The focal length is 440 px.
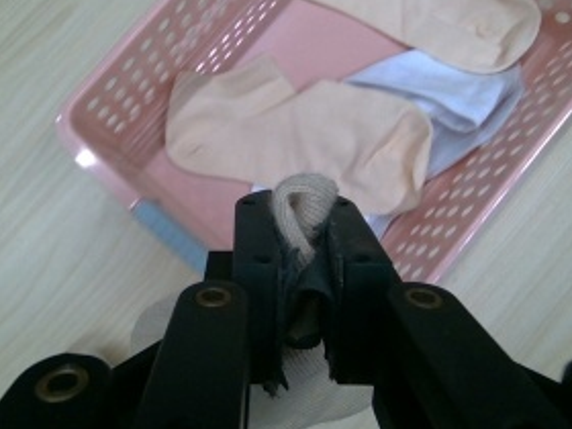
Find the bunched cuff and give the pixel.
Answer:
[303, 209]

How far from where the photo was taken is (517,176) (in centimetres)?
24.1

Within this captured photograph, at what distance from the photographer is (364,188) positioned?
0.295 meters

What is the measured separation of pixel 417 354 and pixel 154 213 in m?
0.184

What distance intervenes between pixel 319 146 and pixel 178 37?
114mm

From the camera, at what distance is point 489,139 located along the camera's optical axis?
302 mm

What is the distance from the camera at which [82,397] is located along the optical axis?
0.054 metres

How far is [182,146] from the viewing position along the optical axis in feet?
0.993

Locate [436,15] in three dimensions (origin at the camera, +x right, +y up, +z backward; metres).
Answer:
(0.107, 0.143, -0.321)

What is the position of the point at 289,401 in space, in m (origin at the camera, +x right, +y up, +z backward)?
(0.000, -0.041, -0.098)

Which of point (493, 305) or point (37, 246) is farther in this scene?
point (493, 305)

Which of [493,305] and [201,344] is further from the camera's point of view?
[493,305]

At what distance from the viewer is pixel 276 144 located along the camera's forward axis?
12.05 inches

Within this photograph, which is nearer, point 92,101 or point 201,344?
point 201,344

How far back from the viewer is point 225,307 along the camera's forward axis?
0.070 meters

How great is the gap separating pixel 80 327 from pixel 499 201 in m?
0.276

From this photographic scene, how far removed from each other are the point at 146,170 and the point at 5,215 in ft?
0.349

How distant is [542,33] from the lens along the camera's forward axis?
1.072 feet
